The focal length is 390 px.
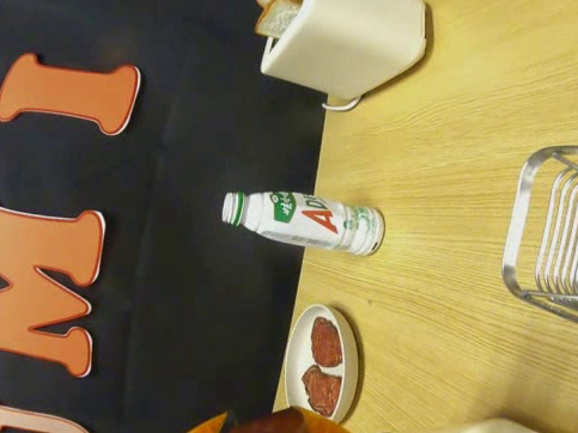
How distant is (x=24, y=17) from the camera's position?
594mm

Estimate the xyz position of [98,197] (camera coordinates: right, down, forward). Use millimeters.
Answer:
(-356, -45, 660)

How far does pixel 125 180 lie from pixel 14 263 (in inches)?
11.57

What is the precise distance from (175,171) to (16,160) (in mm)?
331

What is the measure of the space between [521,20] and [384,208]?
0.289m

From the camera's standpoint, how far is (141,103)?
0.680 metres

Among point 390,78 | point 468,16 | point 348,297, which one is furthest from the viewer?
point 348,297

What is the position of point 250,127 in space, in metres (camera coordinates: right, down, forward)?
(-0.074, -0.203, 0.747)

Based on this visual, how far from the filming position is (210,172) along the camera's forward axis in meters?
0.724

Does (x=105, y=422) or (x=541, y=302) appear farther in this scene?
(x=105, y=422)

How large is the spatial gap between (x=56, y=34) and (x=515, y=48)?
0.820 meters

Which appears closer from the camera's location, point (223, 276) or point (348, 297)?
point (348, 297)

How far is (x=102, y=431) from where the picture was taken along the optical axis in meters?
0.653

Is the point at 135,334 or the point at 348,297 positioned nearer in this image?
the point at 348,297

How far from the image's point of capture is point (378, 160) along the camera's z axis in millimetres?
473

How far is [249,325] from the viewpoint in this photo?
2.497 ft

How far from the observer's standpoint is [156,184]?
69.3 centimetres

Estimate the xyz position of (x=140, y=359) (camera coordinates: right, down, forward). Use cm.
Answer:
(-29.9, 32.7, 68.6)

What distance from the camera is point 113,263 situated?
2.194 ft

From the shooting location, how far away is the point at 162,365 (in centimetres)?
70.0

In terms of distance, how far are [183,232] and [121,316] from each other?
227 mm

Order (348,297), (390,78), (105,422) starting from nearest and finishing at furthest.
(390,78) → (348,297) → (105,422)

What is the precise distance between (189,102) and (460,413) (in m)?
0.715
